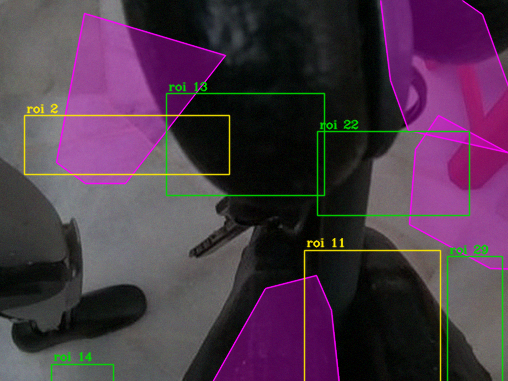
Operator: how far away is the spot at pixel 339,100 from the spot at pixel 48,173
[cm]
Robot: Approximately 92.1 cm.
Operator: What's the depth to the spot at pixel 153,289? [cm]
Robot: Approximately 83.6 cm.
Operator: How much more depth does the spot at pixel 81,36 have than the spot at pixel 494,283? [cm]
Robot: Approximately 18.5 cm.
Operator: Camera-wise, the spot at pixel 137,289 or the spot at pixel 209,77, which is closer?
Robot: The spot at pixel 209,77.
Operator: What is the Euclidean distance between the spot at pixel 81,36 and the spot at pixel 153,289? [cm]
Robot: Approximately 54.3 cm.
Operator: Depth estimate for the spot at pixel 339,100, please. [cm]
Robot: Approximately 7.3 cm.
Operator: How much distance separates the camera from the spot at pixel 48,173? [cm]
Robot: Approximately 92.3 cm.
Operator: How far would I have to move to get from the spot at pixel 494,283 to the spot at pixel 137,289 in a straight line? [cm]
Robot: Approximately 60.3 cm.
